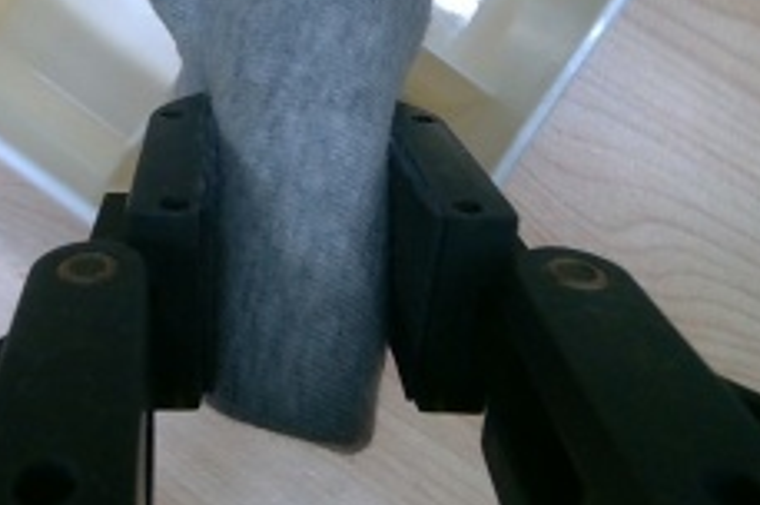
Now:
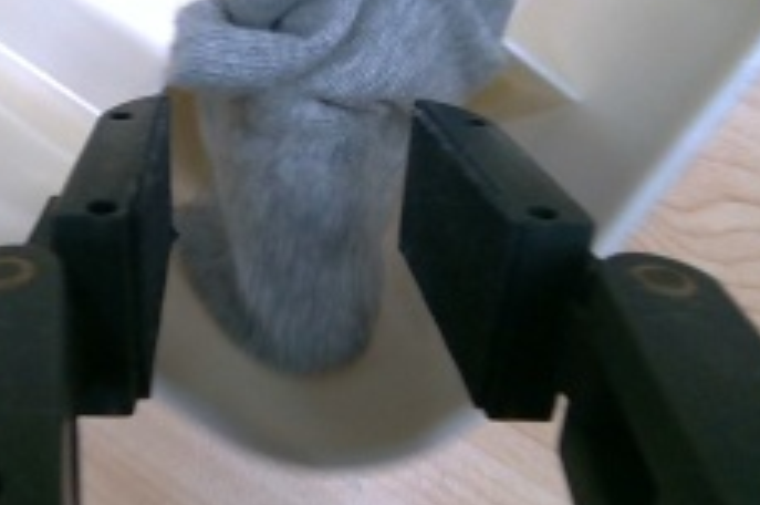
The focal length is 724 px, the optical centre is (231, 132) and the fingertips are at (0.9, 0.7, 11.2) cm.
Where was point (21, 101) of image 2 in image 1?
[63, 122]
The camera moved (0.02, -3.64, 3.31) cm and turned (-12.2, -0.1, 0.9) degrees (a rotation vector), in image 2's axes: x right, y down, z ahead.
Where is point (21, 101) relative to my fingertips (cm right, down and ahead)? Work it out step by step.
Match in image 1: (63, 122)
Lens distortion: small
With the camera's turn undone = (63, 122) rotated by (12.2, 0.1, -0.9) degrees = (59, -32)
Shift in y = -32 - 101 = -133 px
Pixels from centre = -32 - 132 = -164 px
Depth = (focal length * move down - pixels from centre * move ahead) / shift = (724 * (-3.64) - (-164) * 3.31) / (-133) = (-2635.36 - (-542.84)) / (-133) = -2092.52 / (-133) = 15.7 cm
Right of the camera = (x - centre x) * depth / focal length = (21 - 231) * 15.7 / 724 = -4.6 cm
Down from the camera = (y - centre y) * depth / focal length = (101 - 132) * 15.7 / 724 = -0.7 cm
Offset = (right, down, depth) - fingertips = (-4.6, -0.7, 15.7) - (0.9, 0.7, 11.2) = (-5.5, -1.4, 4.5) cm
Between the fingers? no
